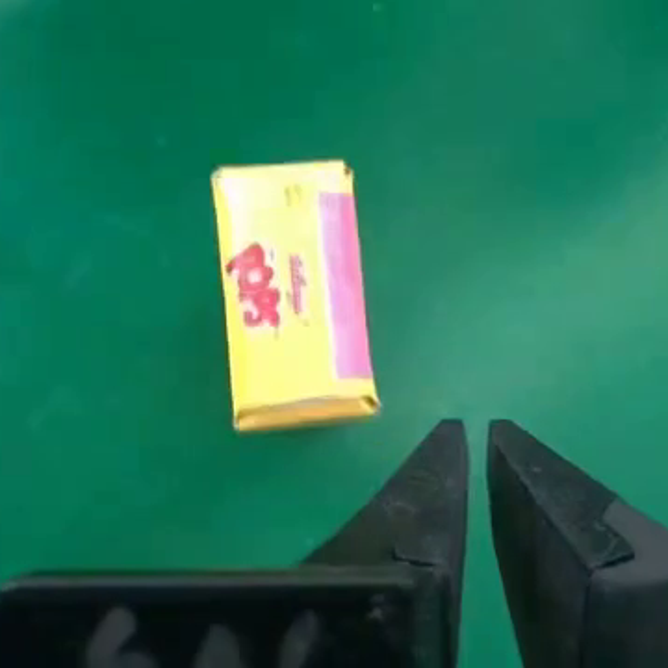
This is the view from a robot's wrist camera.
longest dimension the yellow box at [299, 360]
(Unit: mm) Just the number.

74

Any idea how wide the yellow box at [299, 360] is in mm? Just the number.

38

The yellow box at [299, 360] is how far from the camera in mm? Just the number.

162

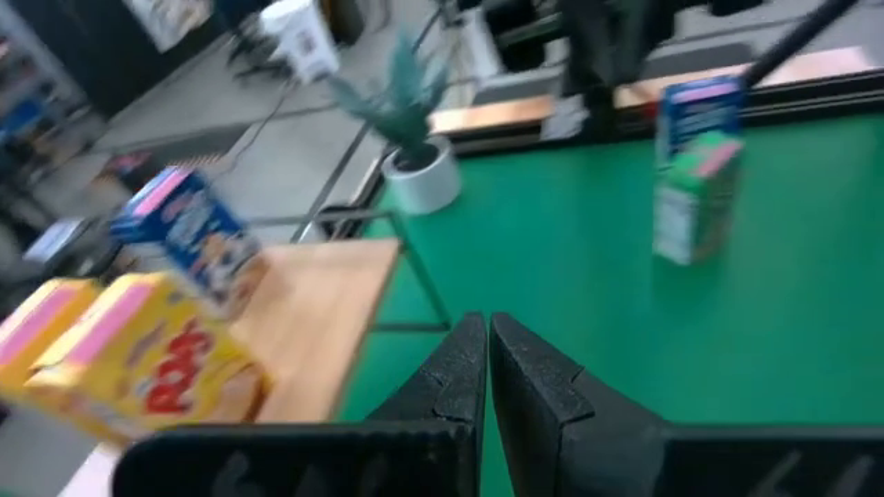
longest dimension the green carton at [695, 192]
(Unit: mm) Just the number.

133

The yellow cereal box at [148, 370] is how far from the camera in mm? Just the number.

253

